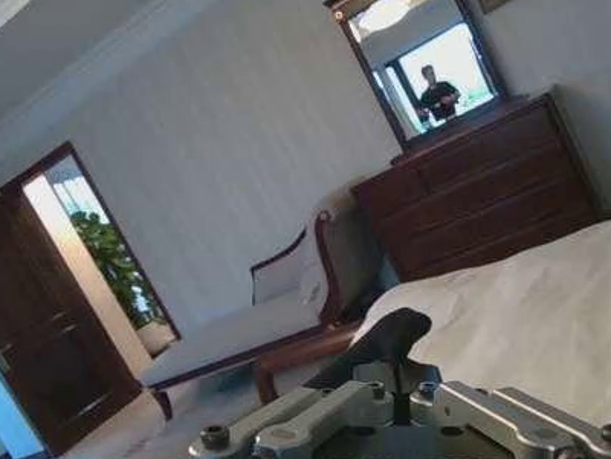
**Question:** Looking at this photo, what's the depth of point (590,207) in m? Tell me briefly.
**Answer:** It's about 2.77m away.

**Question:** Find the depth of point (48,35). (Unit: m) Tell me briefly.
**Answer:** 3.71m.

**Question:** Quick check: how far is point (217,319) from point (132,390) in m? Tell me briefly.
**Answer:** Straight line: 1.34m.

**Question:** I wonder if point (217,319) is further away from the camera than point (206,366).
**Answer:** Yes

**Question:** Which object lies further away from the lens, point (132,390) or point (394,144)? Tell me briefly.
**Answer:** That would be point (132,390).

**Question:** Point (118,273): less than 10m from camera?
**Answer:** Yes

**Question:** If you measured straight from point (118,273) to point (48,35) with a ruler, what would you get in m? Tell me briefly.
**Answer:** I get 2.47m.

